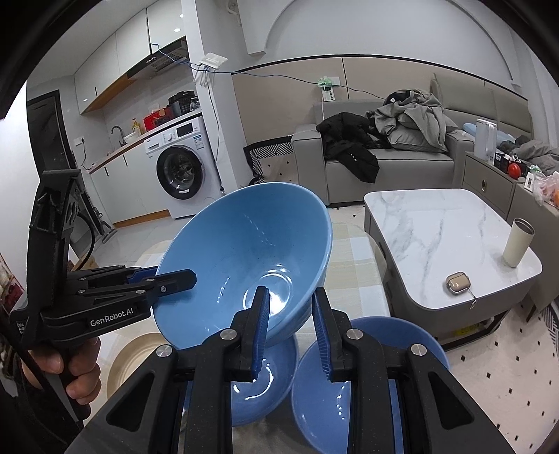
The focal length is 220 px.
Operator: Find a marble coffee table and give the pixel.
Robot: column 436, row 224
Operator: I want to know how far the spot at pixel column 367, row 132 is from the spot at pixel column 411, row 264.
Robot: 4.8 ft
